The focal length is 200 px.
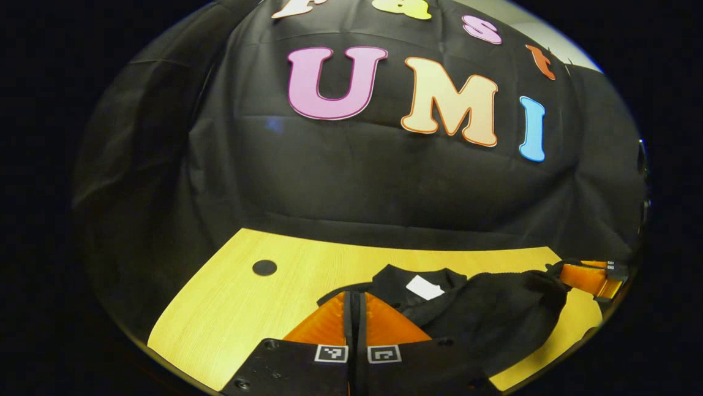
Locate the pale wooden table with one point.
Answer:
(236,311)

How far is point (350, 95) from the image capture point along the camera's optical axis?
0.481 meters

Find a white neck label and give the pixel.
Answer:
[424, 287]

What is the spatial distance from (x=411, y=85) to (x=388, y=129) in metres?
0.169

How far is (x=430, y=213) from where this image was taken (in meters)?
0.570

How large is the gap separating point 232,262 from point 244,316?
14.6 centimetres

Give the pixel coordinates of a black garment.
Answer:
[493,316]

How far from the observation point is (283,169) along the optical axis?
57.5cm

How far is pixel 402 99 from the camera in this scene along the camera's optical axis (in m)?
0.466

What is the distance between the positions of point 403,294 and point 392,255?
0.123 m

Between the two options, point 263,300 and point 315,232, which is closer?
point 263,300

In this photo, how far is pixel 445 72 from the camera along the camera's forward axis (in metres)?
0.415

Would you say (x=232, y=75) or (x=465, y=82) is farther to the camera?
(x=232, y=75)

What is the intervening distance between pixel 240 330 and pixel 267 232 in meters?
0.513

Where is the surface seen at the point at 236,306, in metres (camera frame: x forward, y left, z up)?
(0.220, 0.184, -0.192)

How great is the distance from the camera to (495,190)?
0.509m

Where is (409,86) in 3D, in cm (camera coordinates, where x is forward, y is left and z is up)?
(44.9, -16.2, 36.0)

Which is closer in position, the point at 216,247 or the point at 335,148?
the point at 335,148

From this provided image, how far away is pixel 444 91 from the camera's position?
0.439m

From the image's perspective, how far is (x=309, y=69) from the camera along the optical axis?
1.521ft
